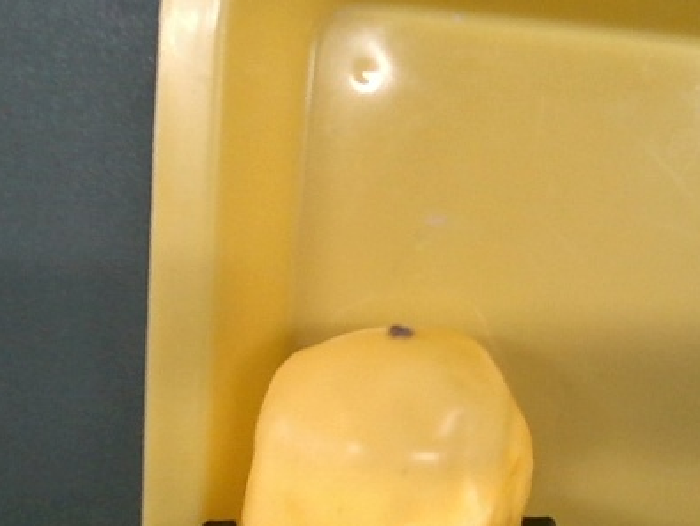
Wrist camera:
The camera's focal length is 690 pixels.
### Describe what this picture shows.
A lumpy yellow object with a small dark spot, possibly a toy potato or fruit, sits in a yellow plastic tray on a dark grey surface.

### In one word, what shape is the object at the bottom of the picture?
Rounded

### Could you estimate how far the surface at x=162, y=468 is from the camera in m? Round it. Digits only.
0.15

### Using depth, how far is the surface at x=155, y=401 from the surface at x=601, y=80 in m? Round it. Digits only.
0.12

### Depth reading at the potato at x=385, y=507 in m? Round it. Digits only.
0.12

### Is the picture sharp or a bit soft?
A bit soft and grainy

